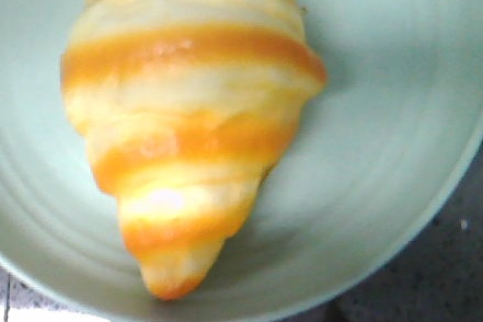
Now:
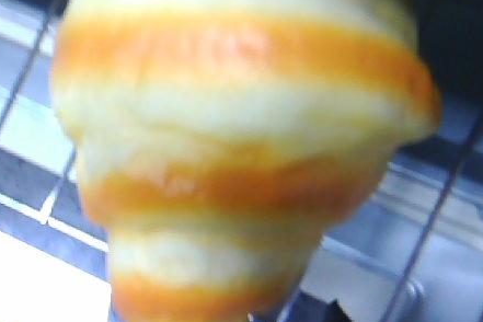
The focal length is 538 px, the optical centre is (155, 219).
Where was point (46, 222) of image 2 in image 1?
out of view
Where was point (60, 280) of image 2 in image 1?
out of view
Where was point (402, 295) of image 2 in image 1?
out of view
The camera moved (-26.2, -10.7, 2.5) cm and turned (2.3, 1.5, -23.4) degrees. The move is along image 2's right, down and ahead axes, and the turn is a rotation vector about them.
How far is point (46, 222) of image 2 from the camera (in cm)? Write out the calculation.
Match in image 1: out of view, so can't triangulate
Estimated depth ≈ 22.1 cm
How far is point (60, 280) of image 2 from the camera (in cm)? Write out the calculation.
Match in image 1: out of view, so can't triangulate
Estimated depth ≈ 21.7 cm
